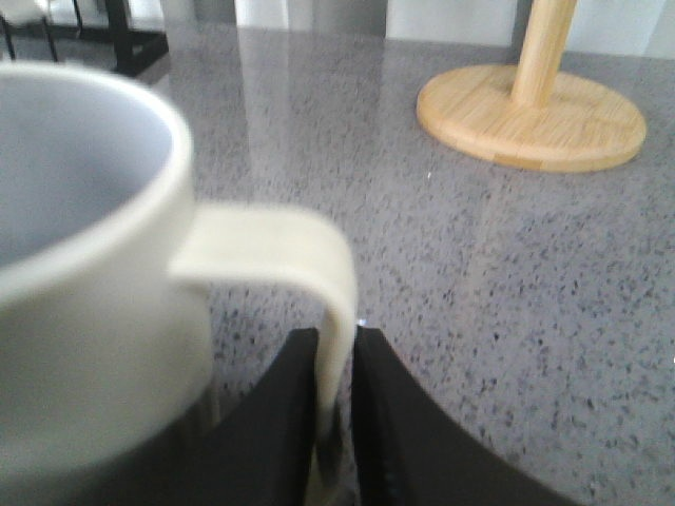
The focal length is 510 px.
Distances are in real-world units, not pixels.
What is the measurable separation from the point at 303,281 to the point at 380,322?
0.343 ft

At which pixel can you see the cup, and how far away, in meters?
(84,263), 0.065 meters

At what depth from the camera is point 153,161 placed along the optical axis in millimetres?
102

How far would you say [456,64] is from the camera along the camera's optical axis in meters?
0.39

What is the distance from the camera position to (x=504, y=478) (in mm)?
63

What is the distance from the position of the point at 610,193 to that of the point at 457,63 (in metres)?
0.18

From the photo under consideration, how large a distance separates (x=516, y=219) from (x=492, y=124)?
75mm

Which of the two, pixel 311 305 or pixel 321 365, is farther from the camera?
pixel 311 305

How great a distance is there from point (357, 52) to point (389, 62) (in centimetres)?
3.4

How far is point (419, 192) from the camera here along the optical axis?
0.810 feet

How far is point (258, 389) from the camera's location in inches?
3.39

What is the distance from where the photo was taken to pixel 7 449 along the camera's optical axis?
0.07m

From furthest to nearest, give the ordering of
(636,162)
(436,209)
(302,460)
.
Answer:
(636,162) > (436,209) > (302,460)

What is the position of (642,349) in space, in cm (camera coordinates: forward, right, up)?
(17.2, 10.0, -3.5)

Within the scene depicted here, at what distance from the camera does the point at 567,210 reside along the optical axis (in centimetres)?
23.8

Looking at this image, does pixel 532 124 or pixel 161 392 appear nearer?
pixel 161 392

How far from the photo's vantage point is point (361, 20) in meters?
0.47

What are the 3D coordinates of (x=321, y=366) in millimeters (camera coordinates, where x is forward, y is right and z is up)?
(100, -4, -24)
